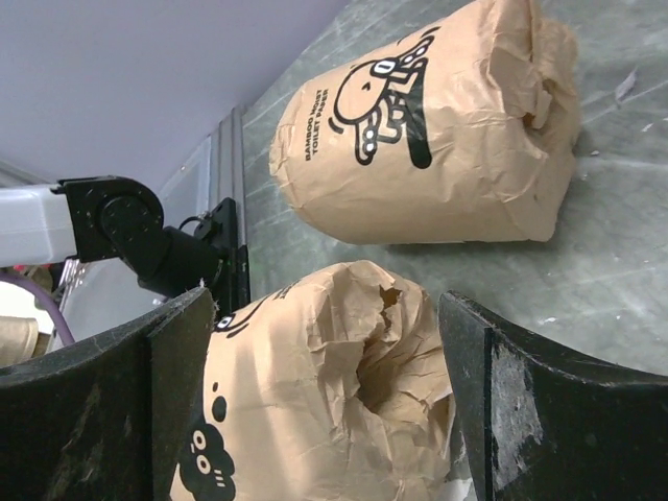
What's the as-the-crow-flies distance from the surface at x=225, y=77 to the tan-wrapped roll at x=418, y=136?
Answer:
Around 18.7 inches, point to point.
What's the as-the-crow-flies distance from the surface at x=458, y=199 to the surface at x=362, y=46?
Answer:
Around 12.5 inches, point to point.
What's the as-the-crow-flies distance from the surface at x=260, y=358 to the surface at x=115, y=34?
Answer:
Around 20.3 inches, point to point.
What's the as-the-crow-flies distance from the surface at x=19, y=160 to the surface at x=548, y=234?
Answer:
Around 27.9 inches, point to point.
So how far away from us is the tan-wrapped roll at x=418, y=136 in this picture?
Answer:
Around 6.6 inches.
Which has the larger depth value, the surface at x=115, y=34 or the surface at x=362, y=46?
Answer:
The surface at x=115, y=34, by depth.
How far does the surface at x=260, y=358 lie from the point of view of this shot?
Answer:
It's about 6.2 inches away.
